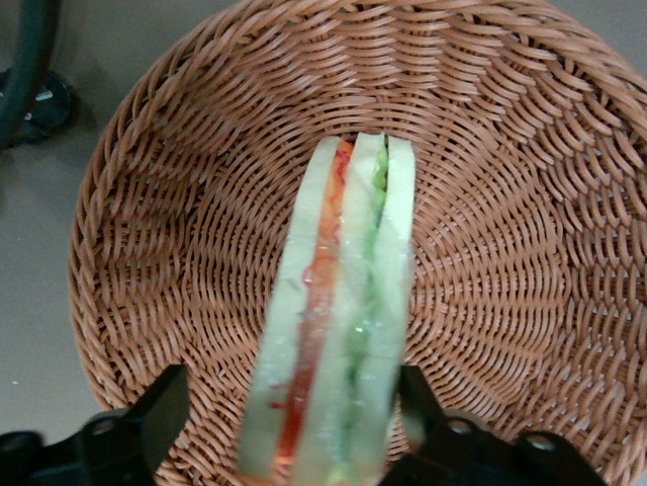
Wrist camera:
**Say which is more distant from the camera: the sandwich @ x=339, y=335 or the round reddish-brown wicker basket @ x=183, y=203. Return JSON.**
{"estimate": "round reddish-brown wicker basket"}

**depth from camera for pixel x=77, y=261
[centimeters] Return JSON.**
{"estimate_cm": 18.8}

**Pick the nearer of pixel x=229, y=412 and pixel x=618, y=434. Return JSON.**
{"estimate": "pixel x=618, y=434"}

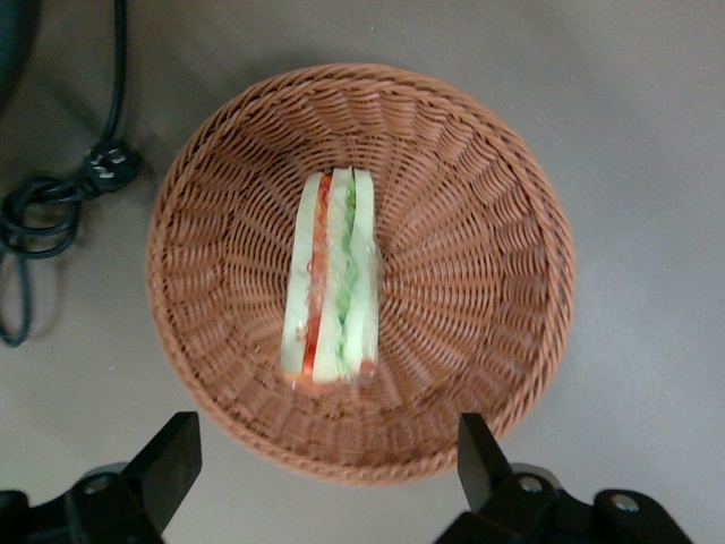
**Say which is more distant from the camera: the round reddish-brown wicker basket @ x=476, y=285 or pixel x=80, y=510. Return JSON.**
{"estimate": "round reddish-brown wicker basket @ x=476, y=285"}

**depth from camera for pixel x=298, y=126
[centimeters] Return JSON.**
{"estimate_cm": 30.8}

**Pick the nearer of the sandwich @ x=331, y=282 and pixel x=681, y=482. Return JSON.**
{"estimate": "sandwich @ x=331, y=282"}

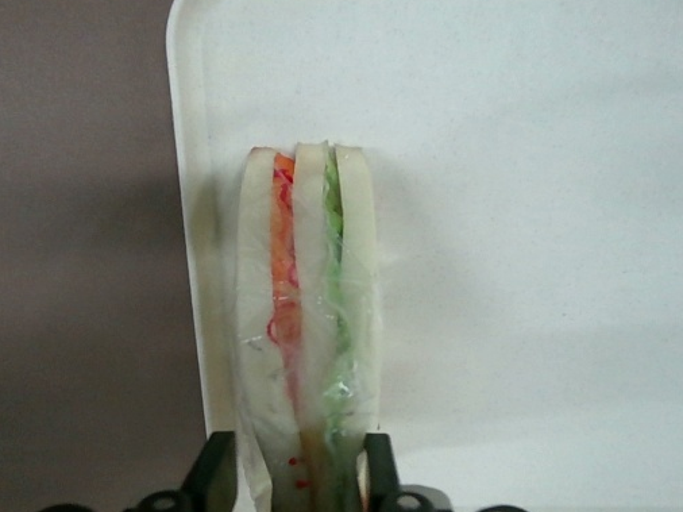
**Say which is more distant from the camera: pixel x=469, y=57 or the sandwich @ x=307, y=364. Return JSON.**
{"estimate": "pixel x=469, y=57"}

**depth from camera for pixel x=498, y=418
[centimeters] Return JSON.**
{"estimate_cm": 24.6}

**Pick the nearer of pixel x=655, y=268 and pixel x=26, y=487. Return JSON.**
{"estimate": "pixel x=655, y=268"}

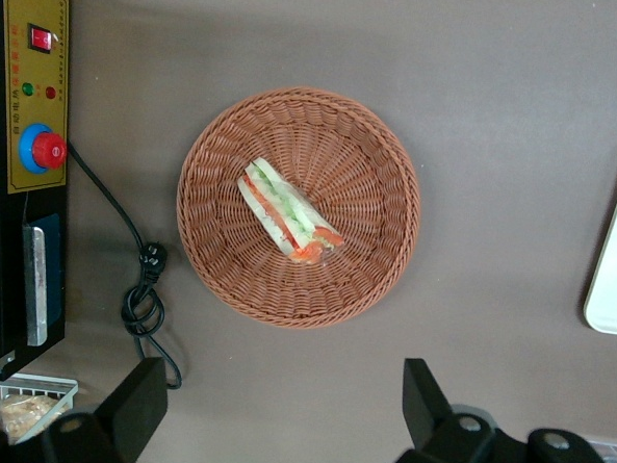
**Say which is more distant from the camera: pixel x=504, y=83 or pixel x=190, y=359. Return JSON.**
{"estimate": "pixel x=190, y=359"}

**depth from camera for the sandwich @ x=289, y=213
[centimeters] Return JSON.**
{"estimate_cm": 47.9}

**Pick the nearer of pixel x=66, y=360 and the basket @ x=293, y=310. Return JSON.**
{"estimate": "basket @ x=293, y=310"}

